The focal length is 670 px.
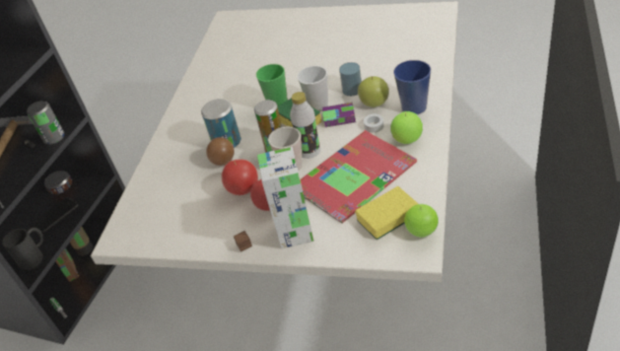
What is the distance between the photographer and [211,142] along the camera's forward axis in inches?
61.32

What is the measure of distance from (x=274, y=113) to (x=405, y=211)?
0.376 meters

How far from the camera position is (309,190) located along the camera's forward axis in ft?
4.826

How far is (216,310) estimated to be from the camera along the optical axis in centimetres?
218.3

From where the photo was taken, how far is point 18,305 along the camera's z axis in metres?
2.065

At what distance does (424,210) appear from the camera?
4.289 feet

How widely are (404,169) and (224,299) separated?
38.67 inches

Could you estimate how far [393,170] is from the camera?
147.6 cm

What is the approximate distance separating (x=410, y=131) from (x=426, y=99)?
13.4 cm

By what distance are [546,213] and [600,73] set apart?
84.7cm

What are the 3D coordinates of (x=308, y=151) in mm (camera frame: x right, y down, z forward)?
(-4, -56, 1545)

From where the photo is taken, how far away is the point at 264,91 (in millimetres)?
1656

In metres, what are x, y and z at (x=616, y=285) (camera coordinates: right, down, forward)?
(0.931, 0.334, 2.014)

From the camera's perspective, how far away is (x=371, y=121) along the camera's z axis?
5.302 feet

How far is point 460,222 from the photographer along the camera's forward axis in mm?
2287

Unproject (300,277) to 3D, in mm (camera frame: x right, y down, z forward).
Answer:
(-33, 340, 2225)

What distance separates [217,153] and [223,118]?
83mm

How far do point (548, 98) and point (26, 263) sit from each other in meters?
1.657
